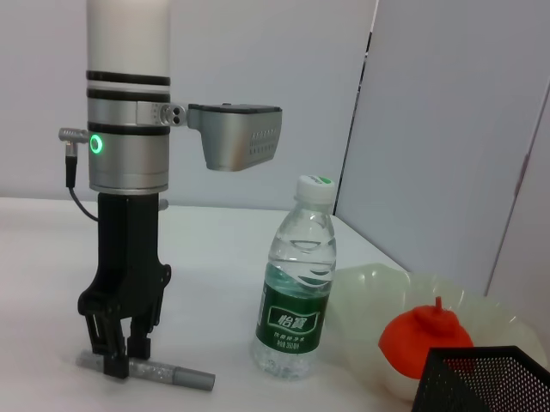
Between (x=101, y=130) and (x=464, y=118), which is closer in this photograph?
(x=101, y=130)

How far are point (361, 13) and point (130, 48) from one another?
24.65 inches

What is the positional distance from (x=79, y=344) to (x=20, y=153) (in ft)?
1.41

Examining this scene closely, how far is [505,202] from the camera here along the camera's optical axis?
1.974ft

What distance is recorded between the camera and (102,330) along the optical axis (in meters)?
0.38

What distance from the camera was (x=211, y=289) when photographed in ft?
1.98

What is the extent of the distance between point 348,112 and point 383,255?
0.27m

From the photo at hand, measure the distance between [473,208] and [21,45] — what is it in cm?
64.6

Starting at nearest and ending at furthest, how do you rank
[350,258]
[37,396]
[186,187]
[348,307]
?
[37,396]
[348,307]
[350,258]
[186,187]

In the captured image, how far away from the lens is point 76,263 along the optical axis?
60.9cm

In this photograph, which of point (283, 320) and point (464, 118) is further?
point (464, 118)

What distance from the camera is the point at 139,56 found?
0.34m

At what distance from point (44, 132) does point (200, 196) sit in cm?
25.8

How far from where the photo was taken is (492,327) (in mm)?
544

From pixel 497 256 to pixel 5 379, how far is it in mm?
512

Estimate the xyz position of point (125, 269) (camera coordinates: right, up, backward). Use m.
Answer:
(-0.109, -0.043, -0.366)

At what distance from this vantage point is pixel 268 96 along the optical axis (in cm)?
87.0

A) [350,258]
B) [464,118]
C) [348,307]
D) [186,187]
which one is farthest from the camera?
[186,187]

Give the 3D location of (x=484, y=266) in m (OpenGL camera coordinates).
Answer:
(0.243, -0.071, -0.627)

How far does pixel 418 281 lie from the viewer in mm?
601

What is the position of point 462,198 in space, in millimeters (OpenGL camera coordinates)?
(231, 11, -666)

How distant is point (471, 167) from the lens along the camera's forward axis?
655mm
